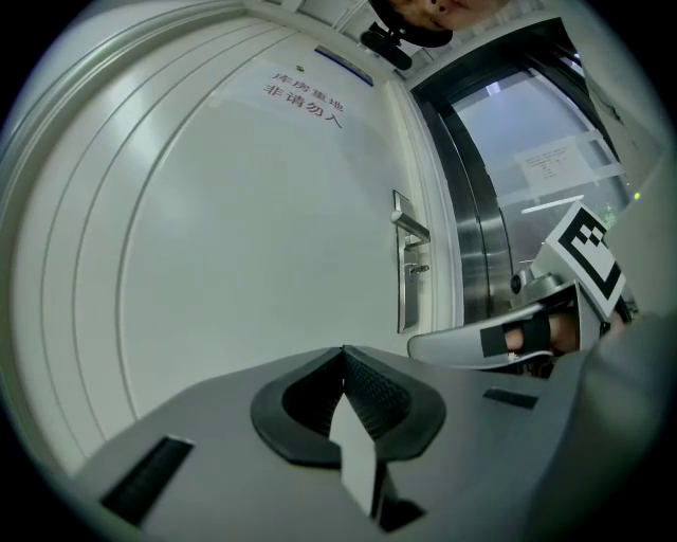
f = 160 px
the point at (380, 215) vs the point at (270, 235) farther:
the point at (380, 215)
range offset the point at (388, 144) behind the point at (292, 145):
17 centimetres
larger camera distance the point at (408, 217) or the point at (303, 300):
the point at (408, 217)
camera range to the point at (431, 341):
10 centimetres
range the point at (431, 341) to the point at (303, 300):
16 centimetres
